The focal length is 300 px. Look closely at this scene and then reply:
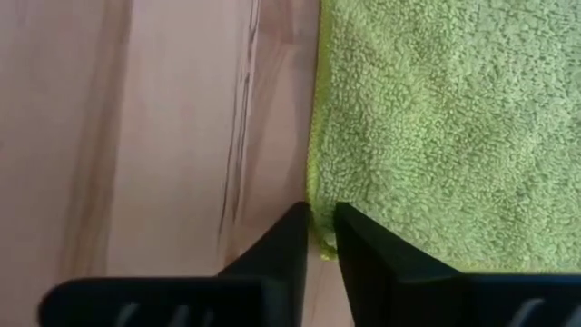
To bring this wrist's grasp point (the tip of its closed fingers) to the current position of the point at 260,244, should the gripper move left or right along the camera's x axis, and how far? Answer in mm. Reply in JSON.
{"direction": "left", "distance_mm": 19}

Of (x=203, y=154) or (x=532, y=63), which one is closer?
(x=203, y=154)

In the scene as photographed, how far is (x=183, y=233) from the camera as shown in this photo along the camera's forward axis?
0.335 ft

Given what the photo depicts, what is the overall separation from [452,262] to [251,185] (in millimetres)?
87

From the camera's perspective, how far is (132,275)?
0.325 ft

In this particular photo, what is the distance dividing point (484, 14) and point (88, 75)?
0.16 m

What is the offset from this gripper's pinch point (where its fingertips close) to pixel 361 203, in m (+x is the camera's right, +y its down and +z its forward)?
(0.016, -0.004, 0.004)

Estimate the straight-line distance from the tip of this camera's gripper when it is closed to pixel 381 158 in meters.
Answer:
0.03

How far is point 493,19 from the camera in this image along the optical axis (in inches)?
4.94

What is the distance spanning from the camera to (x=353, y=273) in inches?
3.23

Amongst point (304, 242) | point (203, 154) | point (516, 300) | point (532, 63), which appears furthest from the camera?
point (532, 63)

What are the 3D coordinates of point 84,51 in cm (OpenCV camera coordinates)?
(-7.1, -3.8, 9.9)

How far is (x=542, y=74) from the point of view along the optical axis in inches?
5.09

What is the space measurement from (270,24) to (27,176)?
0.10 meters

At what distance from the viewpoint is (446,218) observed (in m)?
0.12

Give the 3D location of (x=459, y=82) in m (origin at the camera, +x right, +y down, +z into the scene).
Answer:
(0.069, -0.034, 0.122)

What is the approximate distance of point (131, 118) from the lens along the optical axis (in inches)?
3.96

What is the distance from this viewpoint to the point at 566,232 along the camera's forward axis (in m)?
0.13

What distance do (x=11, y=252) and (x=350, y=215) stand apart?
0.357 feet

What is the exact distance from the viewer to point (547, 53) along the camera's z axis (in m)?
0.13

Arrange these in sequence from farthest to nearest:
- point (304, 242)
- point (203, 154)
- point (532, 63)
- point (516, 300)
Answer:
point (532, 63) > point (203, 154) > point (304, 242) > point (516, 300)

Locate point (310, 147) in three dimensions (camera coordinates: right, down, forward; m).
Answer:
(0.006, -0.006, 0.111)

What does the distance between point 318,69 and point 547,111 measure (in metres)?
0.10

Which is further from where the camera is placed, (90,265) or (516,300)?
(90,265)

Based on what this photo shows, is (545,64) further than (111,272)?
Yes

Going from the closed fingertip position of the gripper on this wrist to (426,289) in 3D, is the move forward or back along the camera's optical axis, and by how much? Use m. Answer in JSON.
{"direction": "back", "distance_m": 0.063}

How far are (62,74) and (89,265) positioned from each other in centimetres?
6.4
